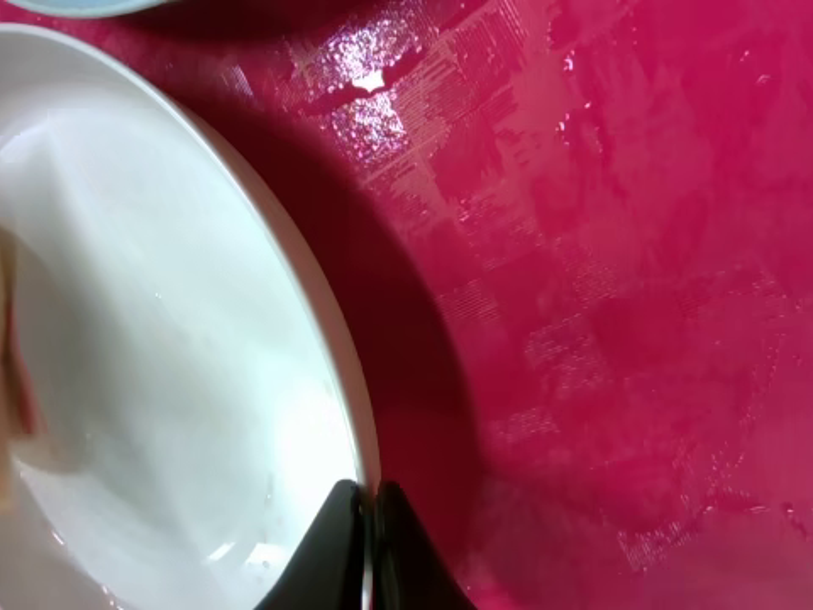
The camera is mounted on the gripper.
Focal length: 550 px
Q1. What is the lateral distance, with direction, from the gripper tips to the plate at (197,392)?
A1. 41 millimeters left

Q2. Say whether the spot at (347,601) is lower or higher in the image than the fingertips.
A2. lower

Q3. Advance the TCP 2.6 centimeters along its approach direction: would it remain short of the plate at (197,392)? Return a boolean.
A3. true

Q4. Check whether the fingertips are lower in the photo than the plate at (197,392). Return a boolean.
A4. true

